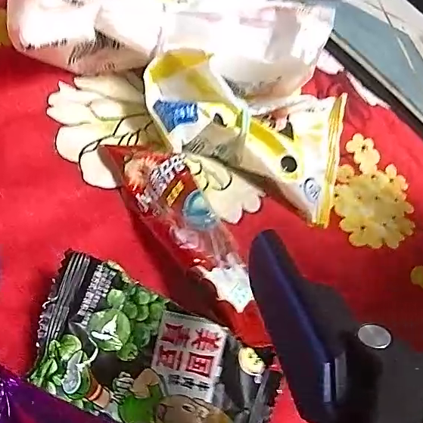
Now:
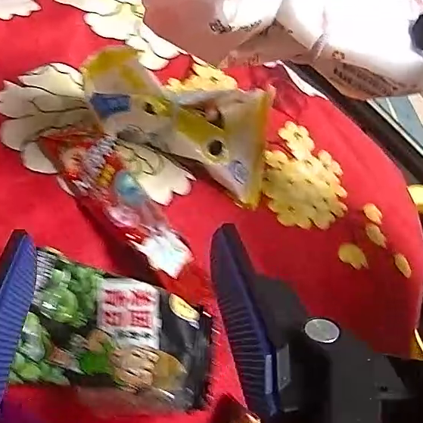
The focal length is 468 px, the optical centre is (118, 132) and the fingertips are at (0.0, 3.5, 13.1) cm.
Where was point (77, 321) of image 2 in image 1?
[127, 353]
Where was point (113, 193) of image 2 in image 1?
[179, 213]
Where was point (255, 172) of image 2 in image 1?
[327, 189]
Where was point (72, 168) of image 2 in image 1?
[136, 181]
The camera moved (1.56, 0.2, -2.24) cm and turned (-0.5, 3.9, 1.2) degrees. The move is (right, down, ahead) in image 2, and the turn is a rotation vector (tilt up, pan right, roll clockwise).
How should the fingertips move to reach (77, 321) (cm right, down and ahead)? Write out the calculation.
Match in image 1: (127, 353)
Lens distortion: too large to triangulate
Estimated depth ≈ 14.3 cm
Right of the camera ≈ -1.3 cm
Down from the camera ≈ 6.1 cm
From the fingertips = (right, down, depth) - fingertips = (-1.3, 6.1, 14.3) - (0.0, 3.5, 13.1) = (-1.3, 2.6, 1.2) cm
Between the fingers? no
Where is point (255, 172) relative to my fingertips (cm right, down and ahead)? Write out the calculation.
Match in image 1: (327, 189)
Lens distortion: too large to triangulate
Estimated depth ≈ 24.9 cm
Right of the camera ≈ 7.5 cm
Down from the camera ≈ 2.2 cm
From the fingertips = (right, down, depth) - fingertips = (7.5, 2.2, 24.9) - (0.0, 3.5, 13.1) = (7.5, -1.3, 11.8) cm
Between the fingers? no
